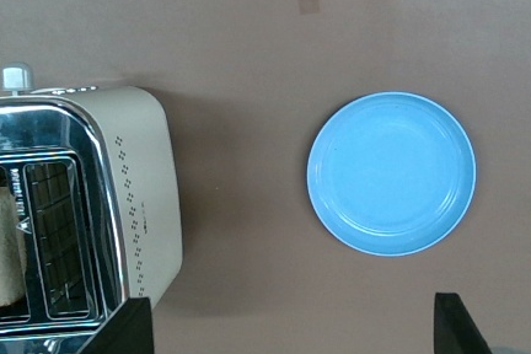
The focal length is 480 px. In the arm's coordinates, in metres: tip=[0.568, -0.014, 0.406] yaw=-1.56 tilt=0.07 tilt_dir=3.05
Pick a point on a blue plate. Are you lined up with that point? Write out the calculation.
Blue plate: at (392, 164)
Going straight down, the gripper lands at: (321, 124)
Error right in the picture ≈ 0.085 m
Error up in the picture ≈ -0.049 m
Picture right, in the arm's axes = (cos(yaw), sin(yaw)) = (cos(-1.56), sin(-1.56)) = (0.011, -1.000)
Picture up, in the arm's axes = (-sin(yaw), cos(yaw)) = (1.000, 0.011)
Move = error right · picture right + error up · picture up = 0.085 · (0.011, -1.000) + (-0.049) · (1.000, 0.011) = (-0.048, -0.086) m
New position = tip + move = (0.568, -0.014) + (-0.048, -0.086) = (0.520, -0.100) m
Length of the move = √((-0.048)² + (-0.086)²) = 0.098 m
Lined up (within 0.02 m)? 0.098 ≥ 0.02, so no
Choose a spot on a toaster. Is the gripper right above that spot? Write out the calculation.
Toaster: at (81, 156)
Going straight down, the gripper lands at: (321, 124)
Error right in the picture ≈ -0.194 m
Error up in the picture ≈ 0.005 m, after correcting for the viewing angle (in raw pixels, the point is below the landing spot)
Picture right, in the arm's axes = (cos(yaw), sin(yaw)) = (cos(-1.56), sin(-1.56)) = (0.011, -1.000)
Picture up, in the arm's axes = (-sin(yaw), cos(yaw)) = (1.000, 0.011)
Move = error right · picture right + error up · picture up = -0.194 · (0.011, -1.000) + 0.005 · (1.000, 0.011) = (0.003, 0.194) m
New position = tip + move = (0.568, -0.014) + (0.003, 0.194) = (0.571, 0.180) m
Length of the move = √(0.003² + 0.194²) = 0.194 m
Lined up (within 0.02 m)? 0.194 ≥ 0.02, so no
